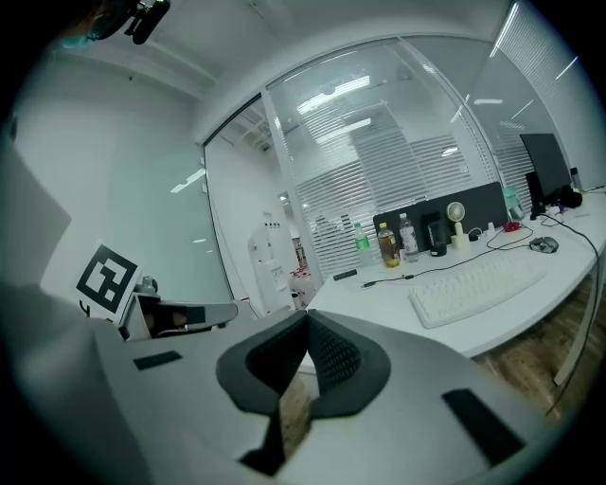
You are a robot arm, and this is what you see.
### I'm trying to tell which is farther from the camera, pixel (234, 146) or pixel (368, 295). Reply in plain English.
Depth comparison of pixel (234, 146) and pixel (368, 295): the farther is pixel (234, 146).

### Of the two, pixel (231, 166) and pixel (328, 295), which is closest to the camera? Reply in plain English.
From the camera's viewpoint, the closer of pixel (231, 166) and pixel (328, 295) is pixel (328, 295).

### Relative to pixel (393, 215), how far back does pixel (250, 129) sit in cm? Reply in plain English.
The depth gap between pixel (393, 215) and the farther pixel (250, 129) is 132cm.

